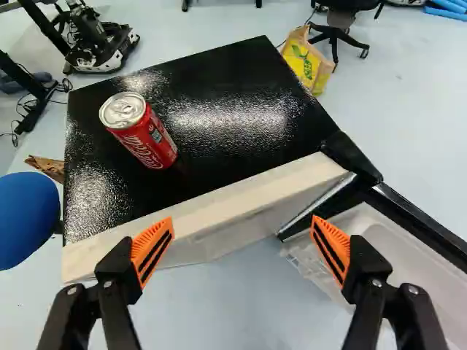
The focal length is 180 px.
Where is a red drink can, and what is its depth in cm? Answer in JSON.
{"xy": [142, 135], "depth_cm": 21.6}
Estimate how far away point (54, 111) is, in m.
1.473
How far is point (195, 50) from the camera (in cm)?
172.8
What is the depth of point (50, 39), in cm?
145.9
